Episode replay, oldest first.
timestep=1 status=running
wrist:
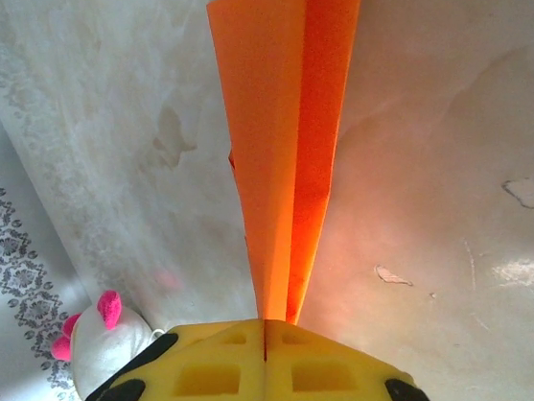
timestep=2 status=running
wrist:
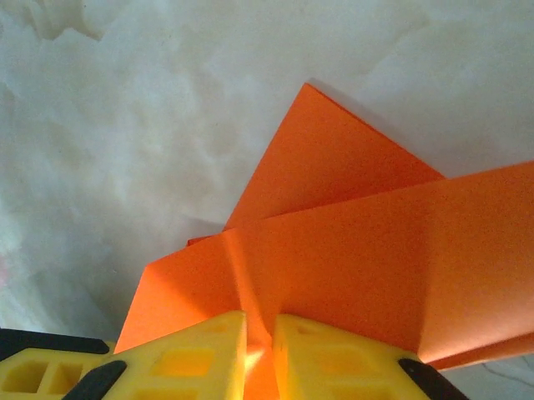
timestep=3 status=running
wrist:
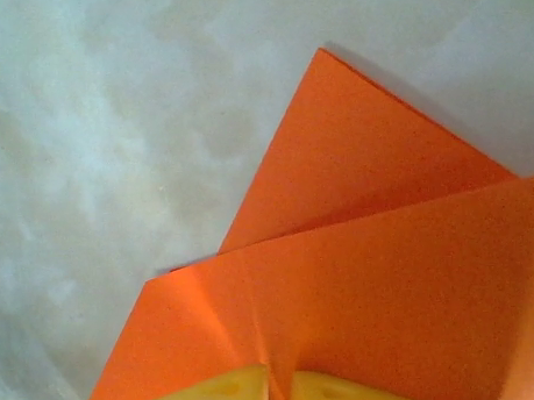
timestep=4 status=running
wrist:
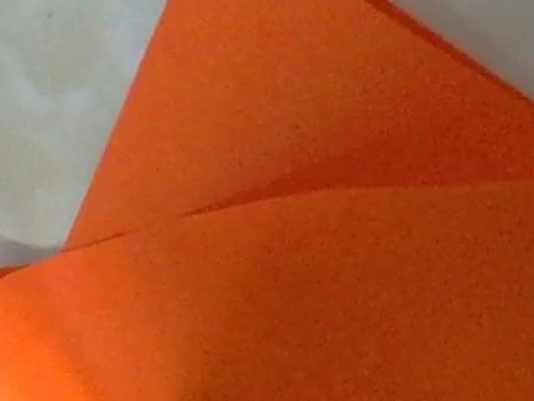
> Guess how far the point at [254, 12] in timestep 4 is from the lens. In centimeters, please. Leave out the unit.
6.9
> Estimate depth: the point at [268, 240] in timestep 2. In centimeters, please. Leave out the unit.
8.1
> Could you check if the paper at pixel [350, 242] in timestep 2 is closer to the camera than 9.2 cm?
yep
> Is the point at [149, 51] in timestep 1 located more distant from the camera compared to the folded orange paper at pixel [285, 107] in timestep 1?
yep
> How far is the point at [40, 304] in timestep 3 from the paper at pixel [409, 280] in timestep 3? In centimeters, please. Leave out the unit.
11.6
